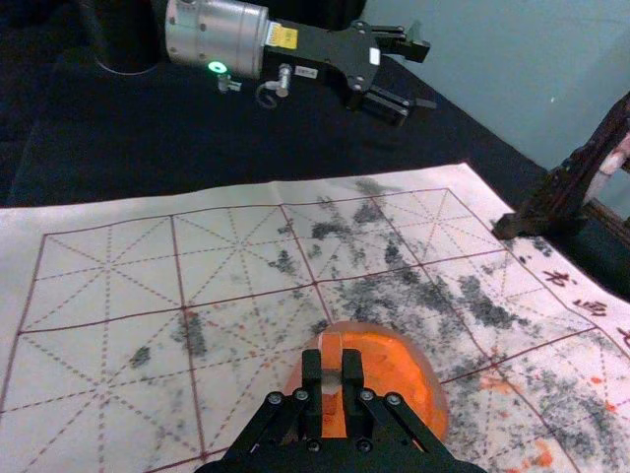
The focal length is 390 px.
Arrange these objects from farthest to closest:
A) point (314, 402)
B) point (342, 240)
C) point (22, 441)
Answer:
point (342, 240) > point (22, 441) > point (314, 402)

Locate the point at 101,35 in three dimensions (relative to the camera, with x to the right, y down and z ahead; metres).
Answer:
(-0.165, -0.157, 0.300)

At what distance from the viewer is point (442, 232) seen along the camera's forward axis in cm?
37.5

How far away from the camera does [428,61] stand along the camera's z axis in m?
0.68

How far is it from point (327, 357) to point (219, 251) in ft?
0.61

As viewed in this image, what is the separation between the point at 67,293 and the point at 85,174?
0.15m

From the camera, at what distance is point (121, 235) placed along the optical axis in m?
0.32

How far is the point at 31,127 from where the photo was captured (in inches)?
16.56

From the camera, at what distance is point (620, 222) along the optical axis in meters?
0.31

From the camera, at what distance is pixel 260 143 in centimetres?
45.2

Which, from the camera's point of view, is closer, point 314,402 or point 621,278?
point 314,402

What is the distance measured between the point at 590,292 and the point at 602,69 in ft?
0.85

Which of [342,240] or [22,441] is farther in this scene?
[342,240]

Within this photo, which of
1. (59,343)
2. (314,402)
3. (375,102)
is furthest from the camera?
(375,102)

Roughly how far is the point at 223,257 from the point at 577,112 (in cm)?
43.9

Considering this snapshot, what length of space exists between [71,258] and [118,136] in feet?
0.61

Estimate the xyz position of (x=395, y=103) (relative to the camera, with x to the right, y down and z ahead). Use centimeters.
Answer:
(6.6, -10.6, 30.9)

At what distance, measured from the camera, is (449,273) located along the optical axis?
13.10 inches

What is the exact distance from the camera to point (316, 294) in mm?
297

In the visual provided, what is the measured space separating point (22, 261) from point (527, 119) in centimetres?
57.9

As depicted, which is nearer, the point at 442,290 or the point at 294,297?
the point at 294,297

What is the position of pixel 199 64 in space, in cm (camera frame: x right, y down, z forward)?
(-9.4, -14.3, 32.0)

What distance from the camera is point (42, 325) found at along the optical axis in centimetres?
24.9
